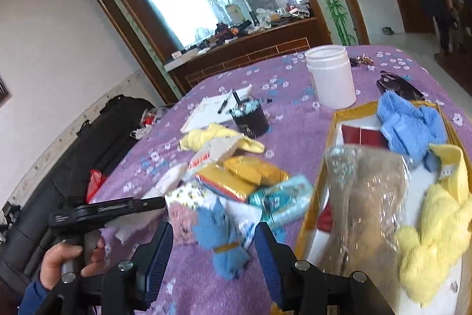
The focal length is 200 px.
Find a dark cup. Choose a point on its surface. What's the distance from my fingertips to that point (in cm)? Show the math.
Where the fingertips would meet: at (214, 229), depth ≈ 12.9 cm
Dark cup: at (250, 118), depth ≈ 35.0 cm
Ahead = object depth − fingertip depth = 35.0 − 12.9 = 22.1 cm
Right of the fingertips ≈ 6.6 cm
Down from the fingertips ≈ -13.4 cm
Distance = √(ahead² + right² + down²) = √(22.1² + 6.6² + (-13.4)²) = 26.7 cm
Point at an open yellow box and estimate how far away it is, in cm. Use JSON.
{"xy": [311, 224], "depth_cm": 17.4}
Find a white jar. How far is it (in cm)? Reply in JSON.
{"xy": [331, 75], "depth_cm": 27.3}
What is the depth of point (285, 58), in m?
0.628
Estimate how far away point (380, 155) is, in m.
0.154
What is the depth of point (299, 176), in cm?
23.9
